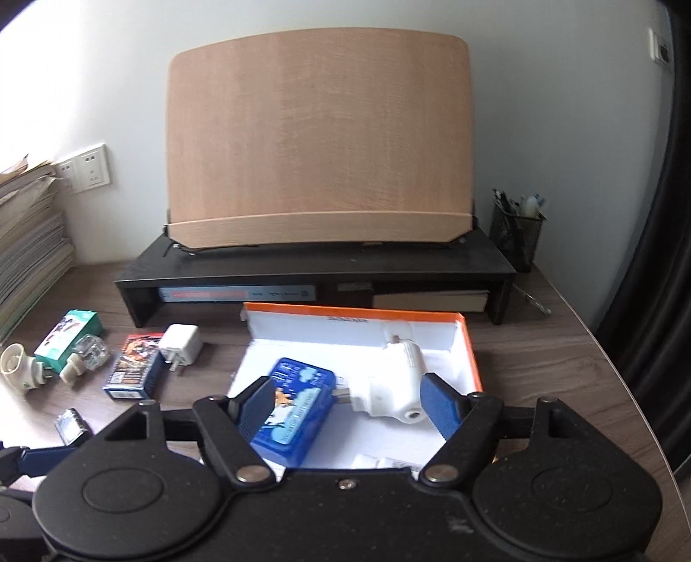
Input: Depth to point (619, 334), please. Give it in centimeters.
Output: 56.9 centimeters
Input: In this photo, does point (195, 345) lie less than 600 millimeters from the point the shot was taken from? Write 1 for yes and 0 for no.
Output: 1
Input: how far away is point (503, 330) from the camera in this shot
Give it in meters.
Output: 0.368 meters
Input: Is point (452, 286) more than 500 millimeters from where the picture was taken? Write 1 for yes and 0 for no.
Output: 0
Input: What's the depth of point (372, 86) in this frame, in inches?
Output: 12.5 inches
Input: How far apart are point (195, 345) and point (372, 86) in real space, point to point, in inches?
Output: 14.3 inches
